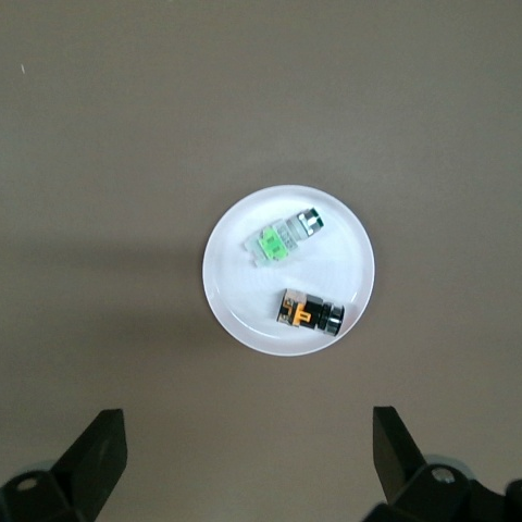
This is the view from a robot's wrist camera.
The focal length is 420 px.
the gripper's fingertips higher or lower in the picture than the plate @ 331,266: Lower.
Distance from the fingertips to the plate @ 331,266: 31.4 cm.
